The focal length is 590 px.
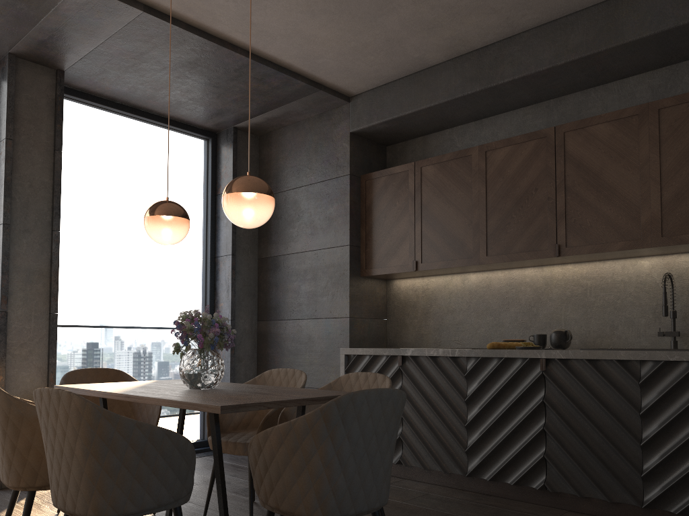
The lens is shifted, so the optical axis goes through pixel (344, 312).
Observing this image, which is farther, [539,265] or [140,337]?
[140,337]

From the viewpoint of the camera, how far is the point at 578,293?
4097 mm

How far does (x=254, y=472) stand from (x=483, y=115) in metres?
3.51

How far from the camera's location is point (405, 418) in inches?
170

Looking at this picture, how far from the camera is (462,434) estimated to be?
4033 millimetres

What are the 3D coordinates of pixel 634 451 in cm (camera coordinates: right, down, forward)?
(160, 77, 329)

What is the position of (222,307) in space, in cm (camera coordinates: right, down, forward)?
(-114, -5, 553)

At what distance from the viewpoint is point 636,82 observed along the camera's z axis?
153 inches

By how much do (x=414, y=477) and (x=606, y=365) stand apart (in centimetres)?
160

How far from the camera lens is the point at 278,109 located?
16.8ft

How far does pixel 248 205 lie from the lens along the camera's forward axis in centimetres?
259

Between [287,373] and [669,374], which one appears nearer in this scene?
[669,374]

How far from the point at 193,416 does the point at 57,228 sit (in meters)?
2.06

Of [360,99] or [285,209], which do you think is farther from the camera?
[285,209]

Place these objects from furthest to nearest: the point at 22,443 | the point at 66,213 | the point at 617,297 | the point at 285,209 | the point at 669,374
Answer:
the point at 285,209
the point at 66,213
the point at 617,297
the point at 669,374
the point at 22,443

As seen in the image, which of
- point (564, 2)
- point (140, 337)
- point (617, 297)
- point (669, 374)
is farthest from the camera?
point (140, 337)

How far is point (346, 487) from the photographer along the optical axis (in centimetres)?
201

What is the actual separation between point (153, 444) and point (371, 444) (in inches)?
29.6

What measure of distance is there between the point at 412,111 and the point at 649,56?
1.62 m

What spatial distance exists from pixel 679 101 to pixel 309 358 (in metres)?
3.27

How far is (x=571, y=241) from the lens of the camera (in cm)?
380

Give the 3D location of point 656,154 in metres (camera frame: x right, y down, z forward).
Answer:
(1.82, -0.93, 3.47)

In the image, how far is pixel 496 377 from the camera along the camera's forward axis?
12.7ft
